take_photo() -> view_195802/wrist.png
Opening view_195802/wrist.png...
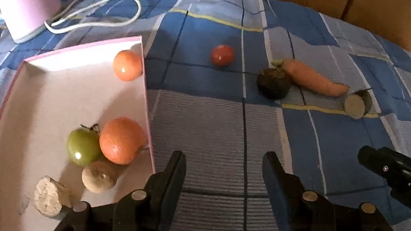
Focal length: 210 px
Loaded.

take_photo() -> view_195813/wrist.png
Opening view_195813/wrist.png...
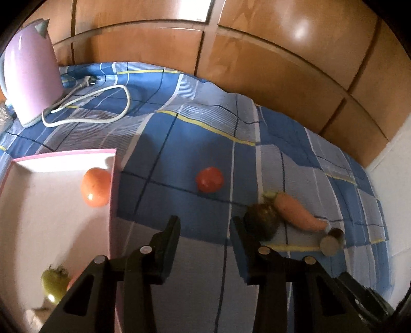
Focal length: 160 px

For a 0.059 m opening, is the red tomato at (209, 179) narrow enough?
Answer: Yes
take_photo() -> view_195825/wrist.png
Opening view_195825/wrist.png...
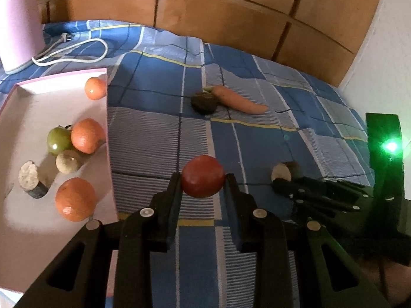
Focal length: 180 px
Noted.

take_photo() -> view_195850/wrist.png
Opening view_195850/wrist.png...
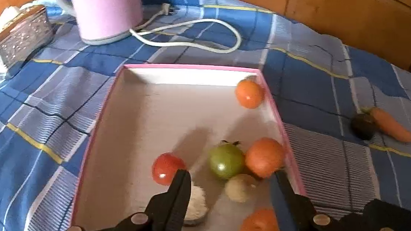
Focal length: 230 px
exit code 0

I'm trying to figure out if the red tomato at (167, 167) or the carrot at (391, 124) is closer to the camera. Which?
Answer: The red tomato
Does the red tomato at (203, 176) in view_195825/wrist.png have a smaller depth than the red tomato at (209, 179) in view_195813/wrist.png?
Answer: Yes
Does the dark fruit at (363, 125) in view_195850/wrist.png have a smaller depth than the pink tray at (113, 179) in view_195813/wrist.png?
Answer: No
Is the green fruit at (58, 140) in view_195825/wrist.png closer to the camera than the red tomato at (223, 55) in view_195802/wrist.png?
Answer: Yes
